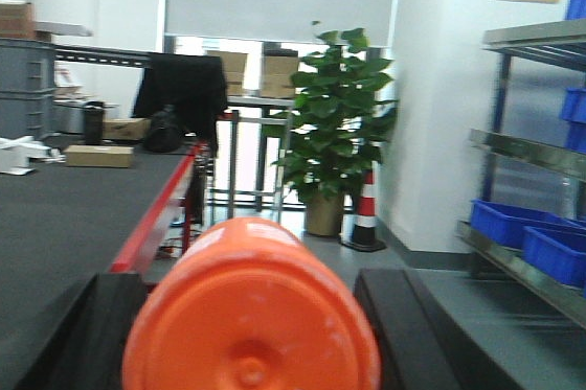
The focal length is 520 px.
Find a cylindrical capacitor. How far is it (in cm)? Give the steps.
Pixel: (251, 348)
Endpoints: (133, 323), (368, 323)
Span in the image = 368 - 133 = 235 px
True span ≈ 4.1 cm
Distance from the camera = focal length · true span / span in the image = 520 · 4.1 / 235 = 9.1 cm
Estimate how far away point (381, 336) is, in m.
0.092
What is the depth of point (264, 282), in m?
0.090
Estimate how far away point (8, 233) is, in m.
1.038
